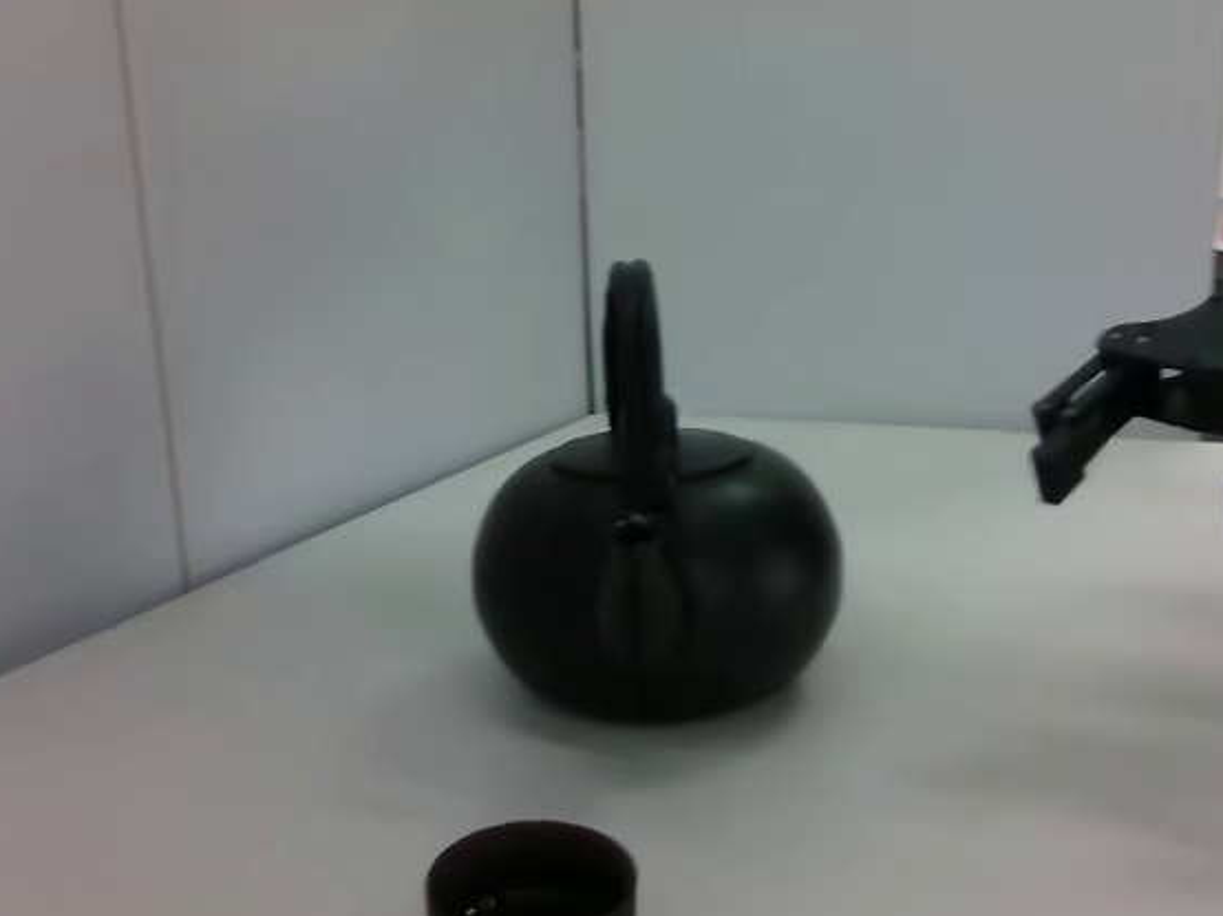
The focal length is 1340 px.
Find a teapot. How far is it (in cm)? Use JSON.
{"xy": [656, 583], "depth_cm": 39.5}
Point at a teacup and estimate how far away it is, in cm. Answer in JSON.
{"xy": [530, 901], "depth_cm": 33.0}
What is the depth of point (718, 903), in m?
0.356
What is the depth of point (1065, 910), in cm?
34.3
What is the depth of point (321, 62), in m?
0.706
